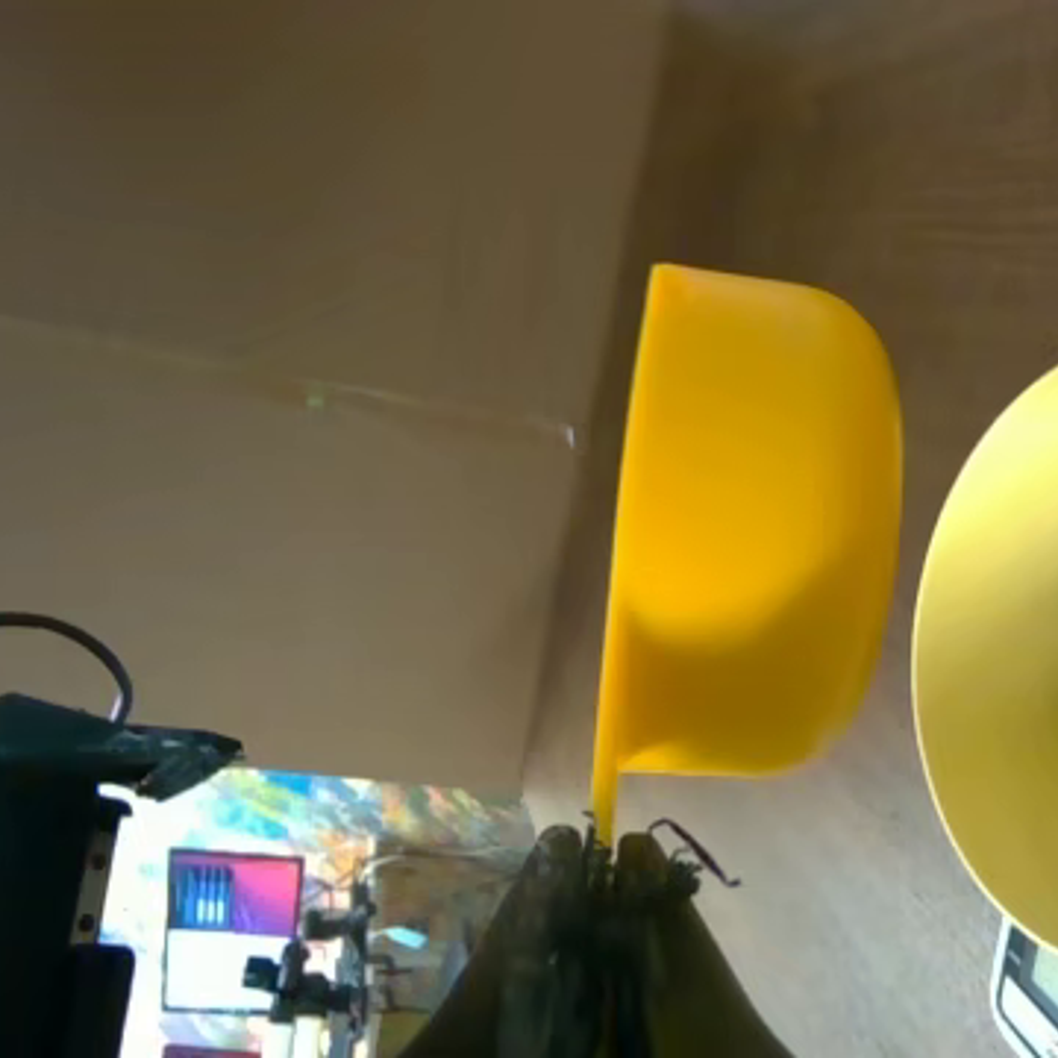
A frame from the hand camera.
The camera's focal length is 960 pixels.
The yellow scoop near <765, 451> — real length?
5.4 centimeters.
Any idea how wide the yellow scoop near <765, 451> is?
2.9 centimeters.
